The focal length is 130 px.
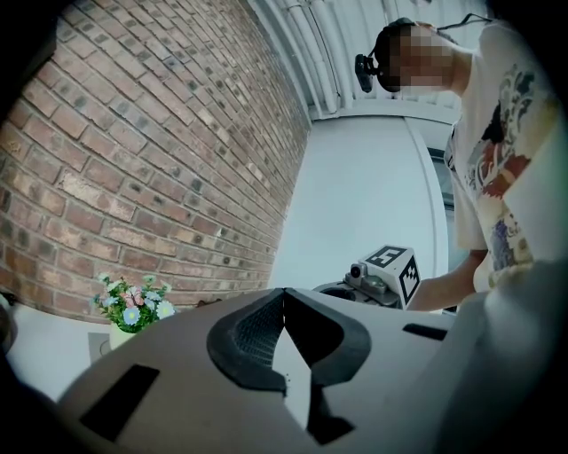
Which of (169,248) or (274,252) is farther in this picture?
(274,252)

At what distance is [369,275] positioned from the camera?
17.4 centimetres

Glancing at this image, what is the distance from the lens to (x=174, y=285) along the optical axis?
368mm

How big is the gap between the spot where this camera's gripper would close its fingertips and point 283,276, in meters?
0.853

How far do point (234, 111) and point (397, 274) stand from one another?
762 mm

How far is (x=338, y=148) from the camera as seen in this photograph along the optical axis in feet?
3.679

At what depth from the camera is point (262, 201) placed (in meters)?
0.761

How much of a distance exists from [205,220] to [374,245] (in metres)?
0.948

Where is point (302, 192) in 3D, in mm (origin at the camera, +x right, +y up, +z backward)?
(164, 257, -1083)

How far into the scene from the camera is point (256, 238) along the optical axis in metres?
0.755

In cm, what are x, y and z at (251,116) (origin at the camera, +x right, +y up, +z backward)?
(-15.8, 55.6, -57.7)

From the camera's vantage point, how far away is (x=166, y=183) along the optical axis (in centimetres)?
32.4

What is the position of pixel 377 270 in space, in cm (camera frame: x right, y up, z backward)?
(13.2, -6.5, -15.8)

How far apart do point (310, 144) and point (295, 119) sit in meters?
0.320

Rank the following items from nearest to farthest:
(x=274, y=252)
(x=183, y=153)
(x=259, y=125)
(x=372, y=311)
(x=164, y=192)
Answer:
(x=372, y=311) < (x=164, y=192) < (x=183, y=153) < (x=259, y=125) < (x=274, y=252)

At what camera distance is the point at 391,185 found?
0.826m

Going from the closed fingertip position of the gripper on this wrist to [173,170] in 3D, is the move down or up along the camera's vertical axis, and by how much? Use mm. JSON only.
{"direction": "up", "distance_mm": 221}

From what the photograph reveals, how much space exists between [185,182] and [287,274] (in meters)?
0.801

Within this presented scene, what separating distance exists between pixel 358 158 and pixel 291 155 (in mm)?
594

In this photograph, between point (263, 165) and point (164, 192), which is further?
point (263, 165)

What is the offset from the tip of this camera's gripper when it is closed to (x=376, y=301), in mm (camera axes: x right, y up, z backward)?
(111, -44, -25)

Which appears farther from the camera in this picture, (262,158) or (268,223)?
(268,223)

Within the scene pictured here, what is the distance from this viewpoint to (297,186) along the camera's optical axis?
112.0 centimetres

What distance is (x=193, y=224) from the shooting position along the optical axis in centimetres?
42.4

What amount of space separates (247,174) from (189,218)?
0.347 metres

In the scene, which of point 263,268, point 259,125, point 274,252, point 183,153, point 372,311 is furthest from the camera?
point 274,252

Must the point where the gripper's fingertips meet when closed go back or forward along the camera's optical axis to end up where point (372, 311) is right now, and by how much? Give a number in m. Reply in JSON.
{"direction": "back", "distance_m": 0.054}
